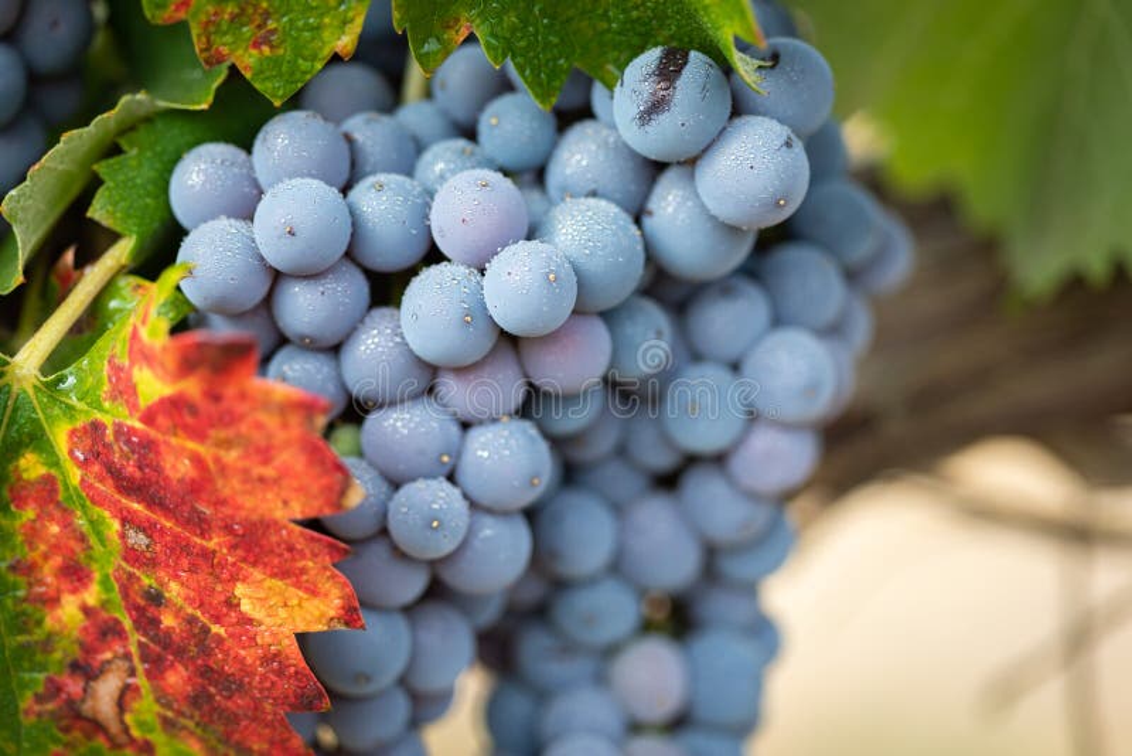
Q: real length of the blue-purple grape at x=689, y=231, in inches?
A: ~0.6 in.
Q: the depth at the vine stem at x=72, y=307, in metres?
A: ~0.210 m.
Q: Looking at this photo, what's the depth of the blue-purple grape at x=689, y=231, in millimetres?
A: ~216 mm.
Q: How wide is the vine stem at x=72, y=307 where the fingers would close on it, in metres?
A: ~0.003 m.
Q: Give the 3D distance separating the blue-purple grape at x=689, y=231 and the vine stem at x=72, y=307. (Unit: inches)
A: ~2.9 in.
